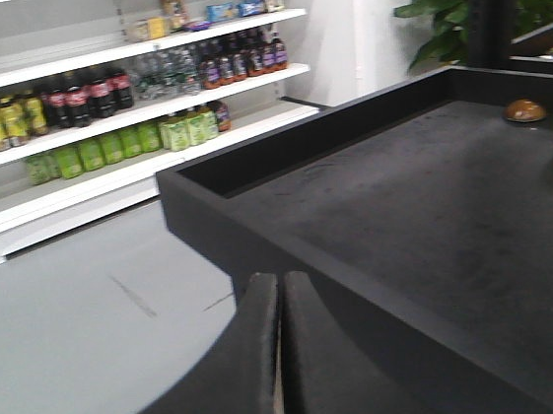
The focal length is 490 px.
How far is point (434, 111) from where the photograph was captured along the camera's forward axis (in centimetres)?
103.5

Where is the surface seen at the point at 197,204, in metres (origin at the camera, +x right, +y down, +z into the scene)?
(-0.103, -0.003, 0.640)

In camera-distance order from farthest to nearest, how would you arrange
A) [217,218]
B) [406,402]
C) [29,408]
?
[29,408] > [217,218] > [406,402]

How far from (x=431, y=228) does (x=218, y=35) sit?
2.264 meters

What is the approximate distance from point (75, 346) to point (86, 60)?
127.3 centimetres

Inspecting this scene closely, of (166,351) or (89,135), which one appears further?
(89,135)

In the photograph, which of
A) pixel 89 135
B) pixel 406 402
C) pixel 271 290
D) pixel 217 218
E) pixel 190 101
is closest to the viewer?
pixel 406 402

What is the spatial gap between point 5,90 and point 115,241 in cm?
85.5

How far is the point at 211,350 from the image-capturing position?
3.24 inches

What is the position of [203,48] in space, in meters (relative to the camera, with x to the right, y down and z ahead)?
(-0.389, -0.843, 2.578)

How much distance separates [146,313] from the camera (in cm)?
167.0

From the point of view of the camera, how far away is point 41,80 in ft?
7.430

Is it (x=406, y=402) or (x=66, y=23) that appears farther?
(x=66, y=23)

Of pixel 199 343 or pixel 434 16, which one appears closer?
pixel 199 343

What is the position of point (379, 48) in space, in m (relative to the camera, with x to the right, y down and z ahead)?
(0.562, -0.870, 2.658)

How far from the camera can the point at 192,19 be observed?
105.60 inches

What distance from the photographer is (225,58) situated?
2542mm

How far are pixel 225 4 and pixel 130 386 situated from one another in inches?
81.87

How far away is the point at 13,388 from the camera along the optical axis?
144.7 centimetres

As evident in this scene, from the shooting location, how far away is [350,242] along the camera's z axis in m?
0.627

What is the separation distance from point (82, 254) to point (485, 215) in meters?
1.811

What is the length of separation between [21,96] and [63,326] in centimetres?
110.8

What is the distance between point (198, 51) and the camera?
2.565 meters
